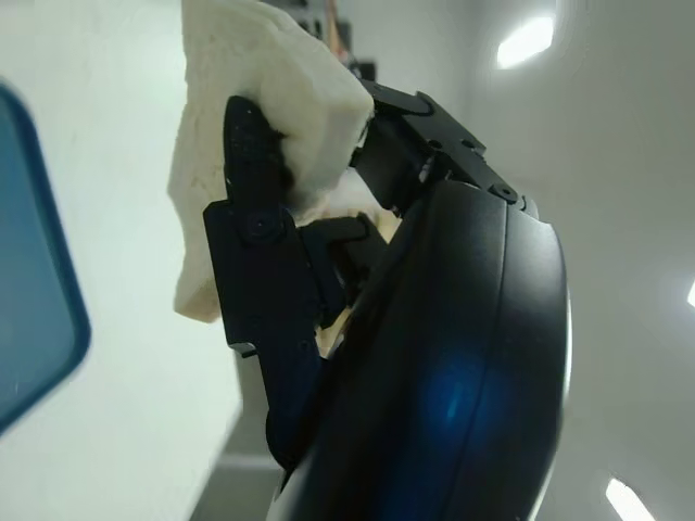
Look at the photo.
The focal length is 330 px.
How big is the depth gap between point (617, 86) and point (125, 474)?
Around 73.2 inches.

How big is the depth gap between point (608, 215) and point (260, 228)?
Around 91.9 inches.

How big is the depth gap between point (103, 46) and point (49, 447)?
Around 1.7 inches.

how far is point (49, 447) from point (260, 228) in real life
Around 13.6 inches.

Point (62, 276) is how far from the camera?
Around 11.5 inches.

